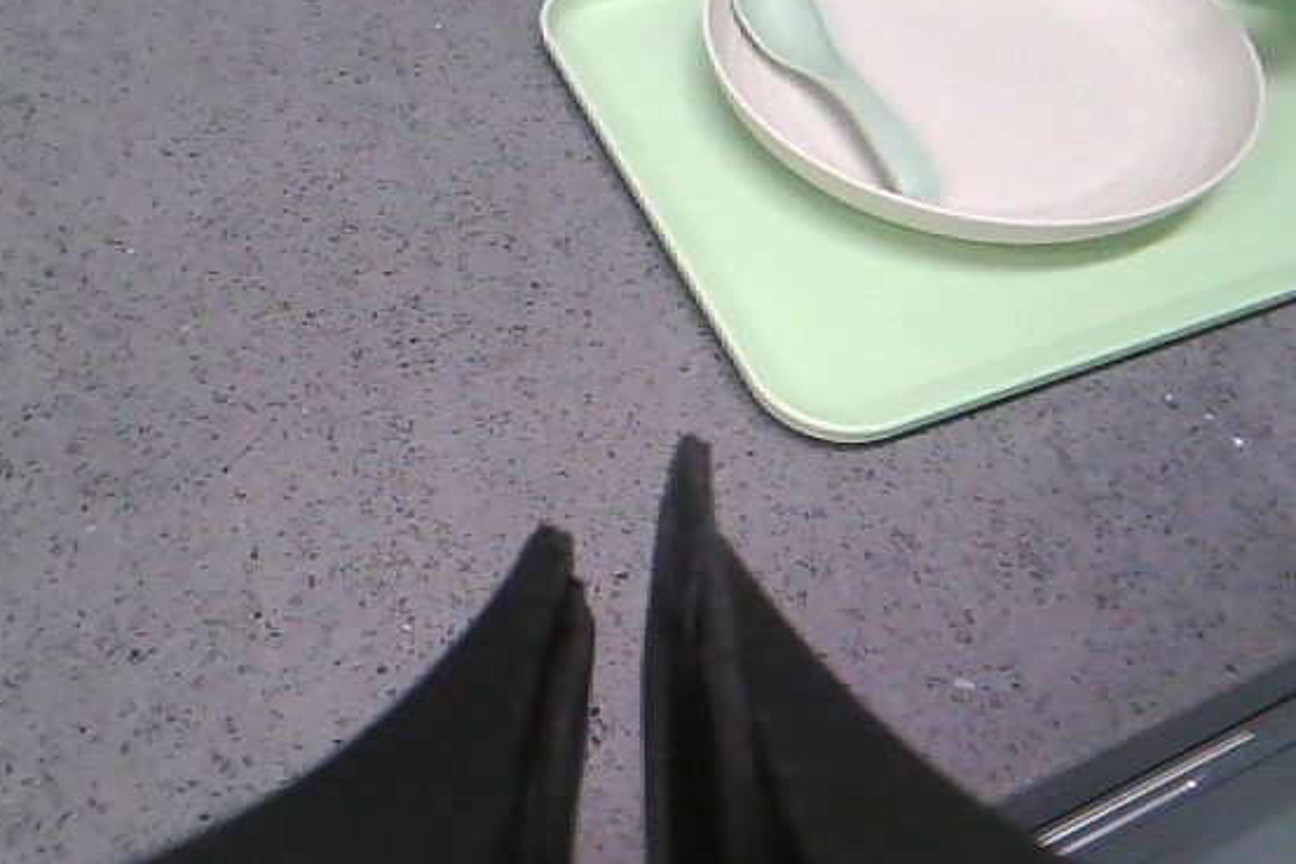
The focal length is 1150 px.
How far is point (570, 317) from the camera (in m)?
0.41
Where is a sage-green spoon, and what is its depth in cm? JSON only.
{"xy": [776, 15], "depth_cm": 49.3}
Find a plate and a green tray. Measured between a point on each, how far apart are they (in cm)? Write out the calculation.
Plate: at (1079, 87), depth ≈ 49.6 cm
Green tray: at (861, 326), depth ≈ 40.6 cm
Gap in the image plane ≈ 15.2 cm
Depth gap = 49.6 − 40.6 = 9.0 cm
Straight-line distance = √(gap in the image plane² + depth gap²) = √(15.2² + 9.0²) = 17.7 cm
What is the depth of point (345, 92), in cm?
47.9
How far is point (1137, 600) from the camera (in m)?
0.34
